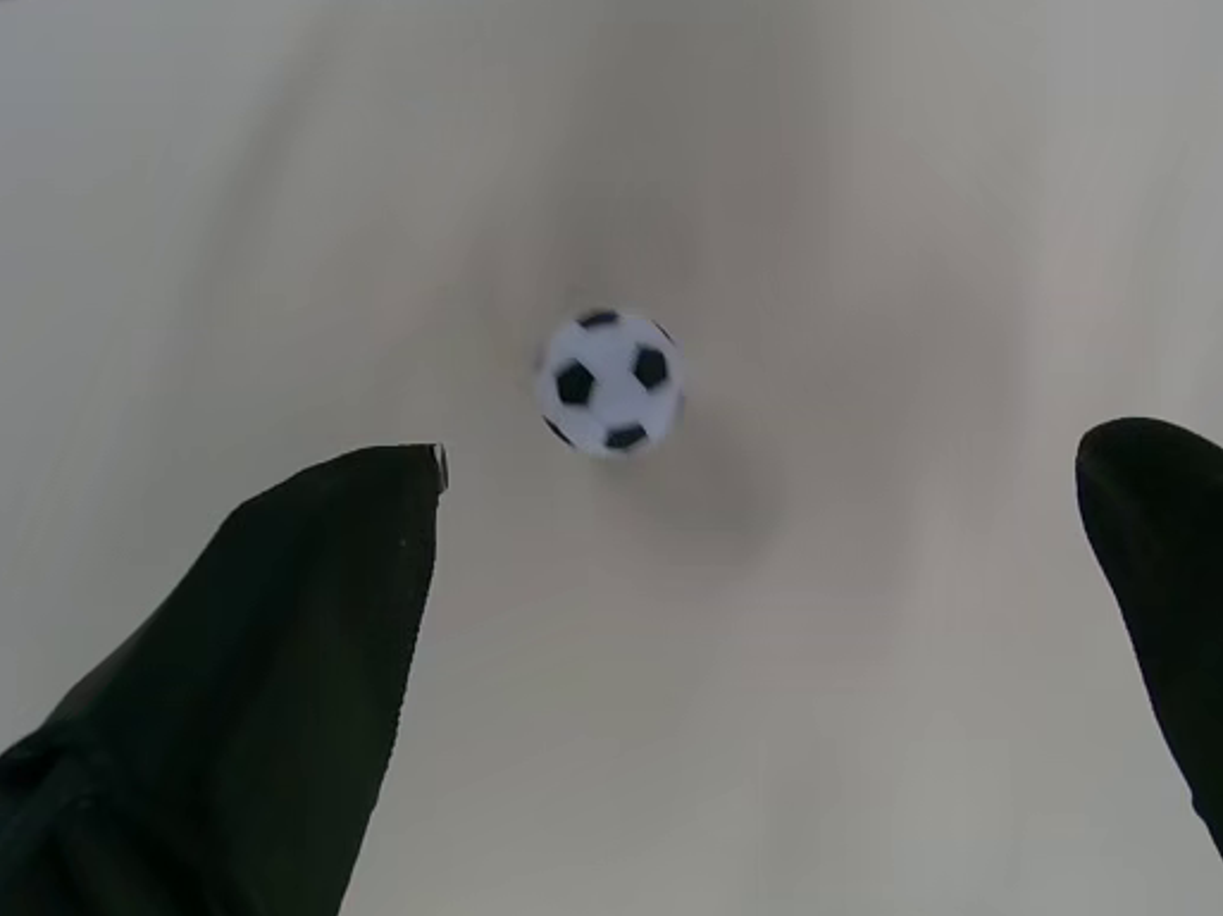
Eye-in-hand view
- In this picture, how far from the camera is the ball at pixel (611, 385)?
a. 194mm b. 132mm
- b
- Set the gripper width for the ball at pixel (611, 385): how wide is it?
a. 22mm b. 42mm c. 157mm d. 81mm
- a
